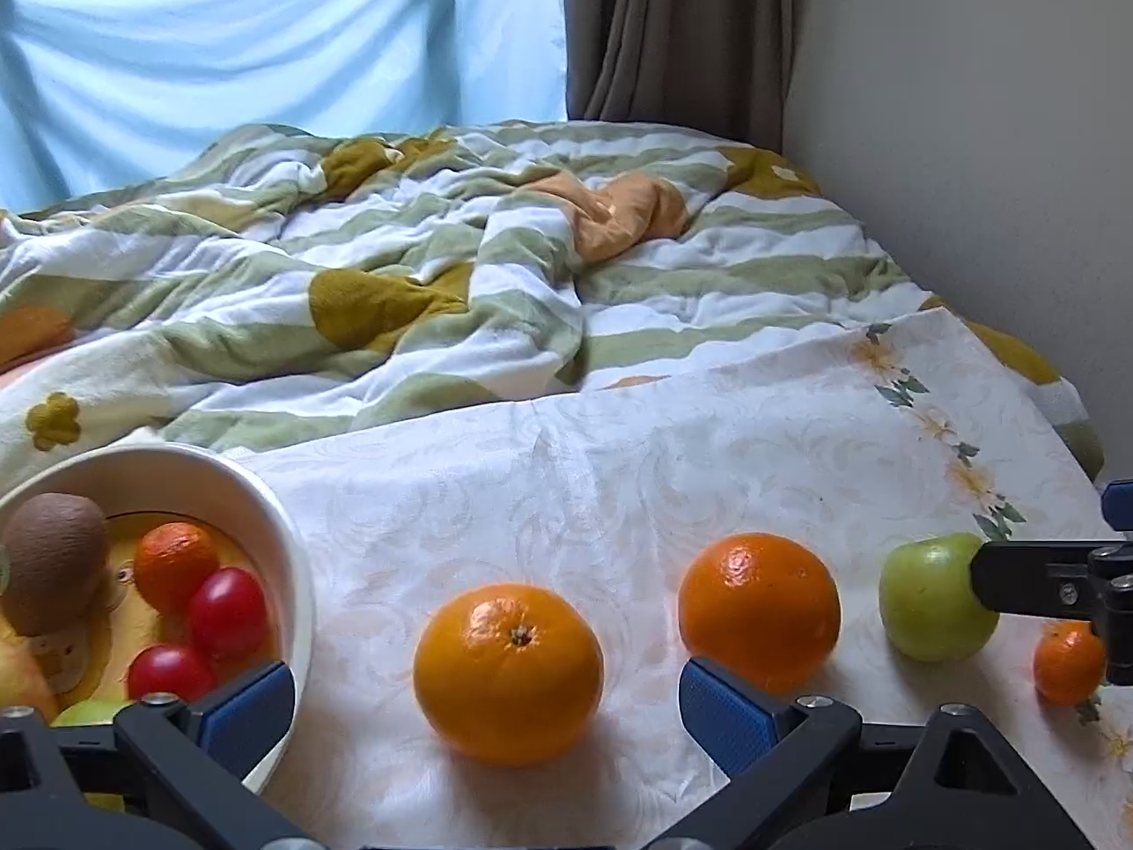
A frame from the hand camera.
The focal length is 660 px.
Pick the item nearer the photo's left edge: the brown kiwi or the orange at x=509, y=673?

the brown kiwi

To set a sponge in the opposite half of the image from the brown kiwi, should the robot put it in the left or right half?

right

